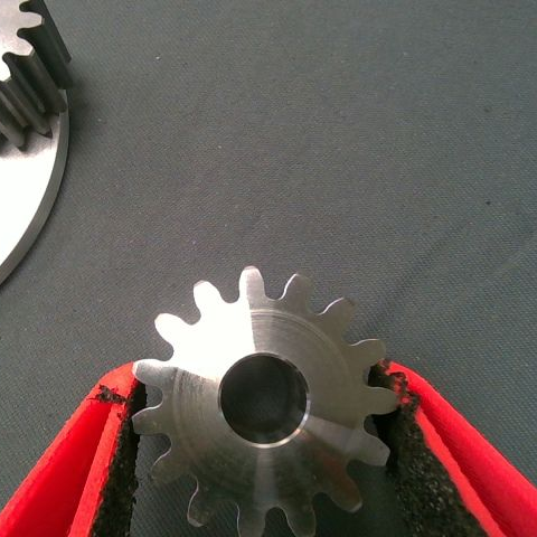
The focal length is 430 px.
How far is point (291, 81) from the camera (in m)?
0.140
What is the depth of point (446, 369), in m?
0.120
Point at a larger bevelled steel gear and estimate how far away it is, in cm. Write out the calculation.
Location: (250, 344)
Edges: (163, 400), (395, 405)
Apparent size = sqrt((395 - 163)**2 + (405 - 400)**2) = 232 px
Real size ~ 4.1 cm
Depth = focal length * real size / apparent size = 430 * 4.1 / 232 = 7.6 cm
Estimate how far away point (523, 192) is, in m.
0.133
